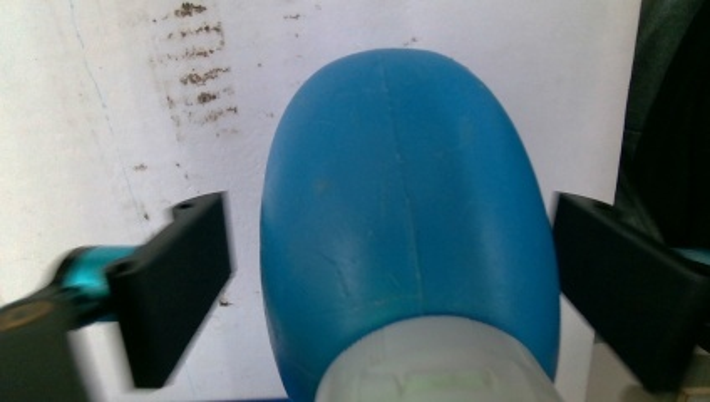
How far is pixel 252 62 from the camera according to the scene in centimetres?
20.0

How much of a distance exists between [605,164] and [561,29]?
8.4 cm

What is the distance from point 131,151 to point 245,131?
0.230ft

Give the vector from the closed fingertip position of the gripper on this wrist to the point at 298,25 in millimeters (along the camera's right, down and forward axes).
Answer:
(-40, -101, 80)

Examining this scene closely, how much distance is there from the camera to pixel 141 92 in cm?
20.4

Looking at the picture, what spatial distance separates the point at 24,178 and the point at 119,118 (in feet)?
0.25

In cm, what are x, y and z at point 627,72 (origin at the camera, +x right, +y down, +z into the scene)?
(15.2, -7.2, 20.1)

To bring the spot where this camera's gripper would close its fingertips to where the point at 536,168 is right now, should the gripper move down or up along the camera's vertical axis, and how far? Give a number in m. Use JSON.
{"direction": "up", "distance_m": 0.027}

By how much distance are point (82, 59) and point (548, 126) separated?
265mm

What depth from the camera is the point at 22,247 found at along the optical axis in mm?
234

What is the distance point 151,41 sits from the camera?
0.20 m

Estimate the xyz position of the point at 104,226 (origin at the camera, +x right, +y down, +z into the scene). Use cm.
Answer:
(-16.0, 1.6, 23.0)

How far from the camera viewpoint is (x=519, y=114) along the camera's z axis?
20.9 cm

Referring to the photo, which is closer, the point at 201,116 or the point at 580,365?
the point at 201,116

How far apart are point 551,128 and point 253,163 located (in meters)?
0.18

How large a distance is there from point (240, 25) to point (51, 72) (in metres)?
0.11

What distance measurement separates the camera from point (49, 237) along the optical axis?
23.2 centimetres

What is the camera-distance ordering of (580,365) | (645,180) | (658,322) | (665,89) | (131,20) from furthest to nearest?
(645,180) → (665,89) → (580,365) → (131,20) → (658,322)

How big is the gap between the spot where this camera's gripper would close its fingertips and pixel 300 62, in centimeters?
12.7

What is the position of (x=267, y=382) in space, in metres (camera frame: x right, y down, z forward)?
(-0.065, 0.135, 0.268)

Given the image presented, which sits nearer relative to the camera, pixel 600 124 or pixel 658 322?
pixel 658 322

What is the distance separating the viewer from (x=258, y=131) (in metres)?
0.21

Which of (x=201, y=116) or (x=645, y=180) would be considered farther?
(x=645, y=180)

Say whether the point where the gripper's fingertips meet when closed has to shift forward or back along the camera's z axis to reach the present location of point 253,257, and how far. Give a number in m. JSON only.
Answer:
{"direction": "forward", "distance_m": 0.123}

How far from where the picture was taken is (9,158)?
216 mm

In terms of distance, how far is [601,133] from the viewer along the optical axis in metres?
0.21

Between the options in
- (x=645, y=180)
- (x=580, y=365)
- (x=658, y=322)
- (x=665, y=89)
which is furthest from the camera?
(x=645, y=180)
